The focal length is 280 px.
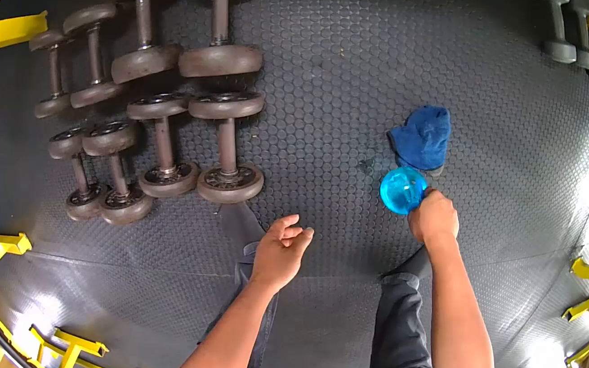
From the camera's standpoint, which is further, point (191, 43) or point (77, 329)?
point (77, 329)

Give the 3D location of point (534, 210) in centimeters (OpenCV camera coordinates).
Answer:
(79.5, 7.3, 66.0)

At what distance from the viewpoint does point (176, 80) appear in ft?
1.834

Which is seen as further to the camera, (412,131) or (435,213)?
(412,131)

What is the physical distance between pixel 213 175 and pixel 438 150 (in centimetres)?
48.1

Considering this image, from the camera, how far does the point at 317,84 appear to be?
53.9 cm

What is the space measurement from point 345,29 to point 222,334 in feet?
1.839

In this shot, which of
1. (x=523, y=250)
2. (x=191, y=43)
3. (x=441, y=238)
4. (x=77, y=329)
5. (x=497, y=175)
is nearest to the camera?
(x=441, y=238)

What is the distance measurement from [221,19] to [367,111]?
0.345 m

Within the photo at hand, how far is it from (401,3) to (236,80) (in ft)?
1.245

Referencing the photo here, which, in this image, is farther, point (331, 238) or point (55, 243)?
point (55, 243)

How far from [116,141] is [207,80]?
0.756 feet

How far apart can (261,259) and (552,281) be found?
1.465 metres

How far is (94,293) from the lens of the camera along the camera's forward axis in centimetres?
91.5

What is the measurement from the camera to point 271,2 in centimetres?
46.3

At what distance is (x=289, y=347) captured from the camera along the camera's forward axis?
38.17 inches

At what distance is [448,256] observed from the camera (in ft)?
1.079

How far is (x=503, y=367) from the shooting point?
4.536 ft

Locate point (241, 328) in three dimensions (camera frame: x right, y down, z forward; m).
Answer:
(-0.068, 0.182, 0.314)

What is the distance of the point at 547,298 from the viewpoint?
922 mm

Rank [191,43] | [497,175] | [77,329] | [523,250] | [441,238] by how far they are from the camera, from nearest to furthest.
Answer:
[441,238] < [191,43] < [497,175] < [523,250] < [77,329]

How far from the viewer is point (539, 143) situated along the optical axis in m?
0.560

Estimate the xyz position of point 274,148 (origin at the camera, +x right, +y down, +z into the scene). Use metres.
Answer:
(-0.044, -0.078, 0.607)
